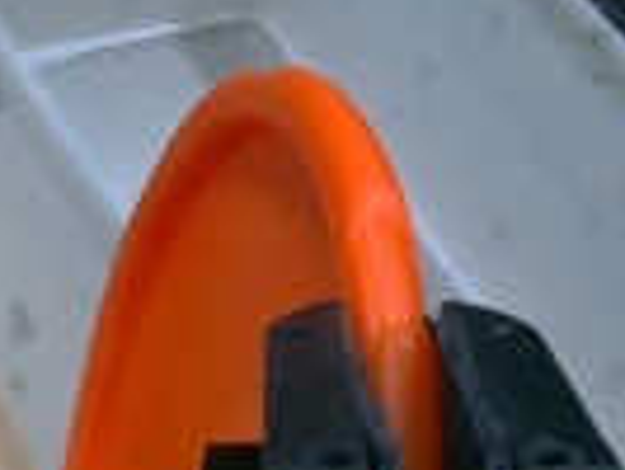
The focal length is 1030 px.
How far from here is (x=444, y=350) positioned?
4.08 inches

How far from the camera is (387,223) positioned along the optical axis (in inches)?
4.94

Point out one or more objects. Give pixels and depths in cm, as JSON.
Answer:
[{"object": "orange plate", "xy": [223, 368], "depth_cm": 21.4}]

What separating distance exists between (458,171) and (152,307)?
1.232 ft

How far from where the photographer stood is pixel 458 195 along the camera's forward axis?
58.8cm

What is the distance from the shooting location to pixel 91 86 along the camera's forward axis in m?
0.604

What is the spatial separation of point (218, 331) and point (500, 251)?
0.379 meters

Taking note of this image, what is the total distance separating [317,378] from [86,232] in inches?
9.46

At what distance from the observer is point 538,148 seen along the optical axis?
0.532 metres

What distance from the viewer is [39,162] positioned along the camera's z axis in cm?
33.9

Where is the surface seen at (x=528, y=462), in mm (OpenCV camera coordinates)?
(17, 18, 78)

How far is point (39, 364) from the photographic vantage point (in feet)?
1.315

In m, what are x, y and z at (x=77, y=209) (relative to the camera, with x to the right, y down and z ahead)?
(-0.074, -0.008, 0.326)

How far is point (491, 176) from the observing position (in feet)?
1.855
